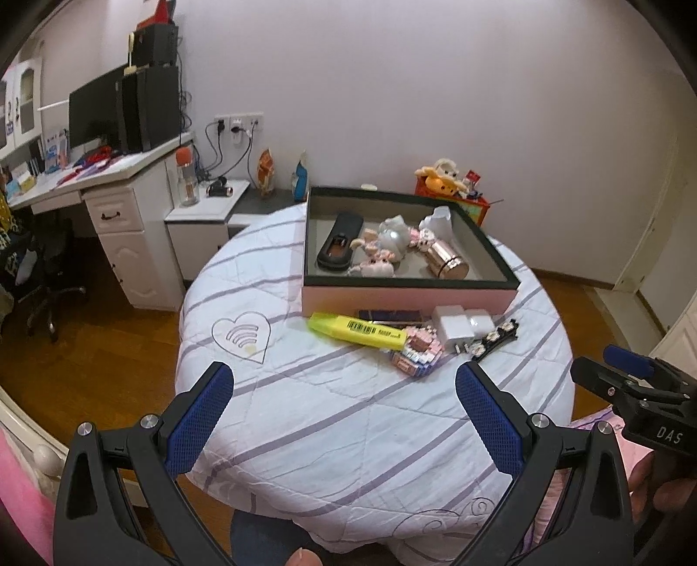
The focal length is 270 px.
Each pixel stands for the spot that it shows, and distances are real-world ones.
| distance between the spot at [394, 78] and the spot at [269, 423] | 131.2 cm |
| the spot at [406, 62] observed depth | 86.5 cm |
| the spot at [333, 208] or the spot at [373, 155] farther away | the spot at [373, 155] |
